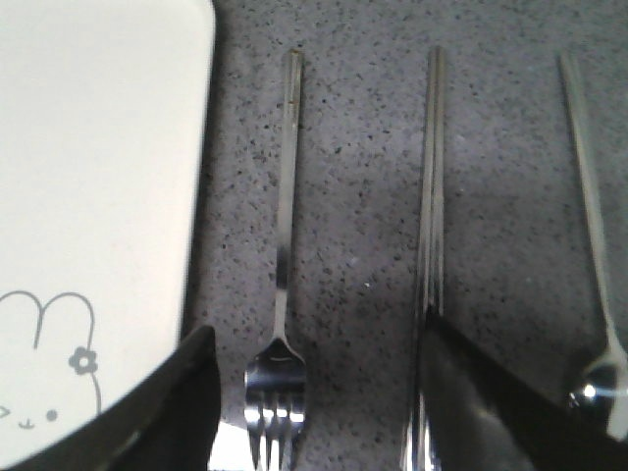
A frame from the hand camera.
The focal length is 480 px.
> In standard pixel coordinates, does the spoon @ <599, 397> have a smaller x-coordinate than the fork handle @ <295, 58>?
No.
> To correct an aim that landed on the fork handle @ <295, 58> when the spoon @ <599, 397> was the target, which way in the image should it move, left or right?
Right.
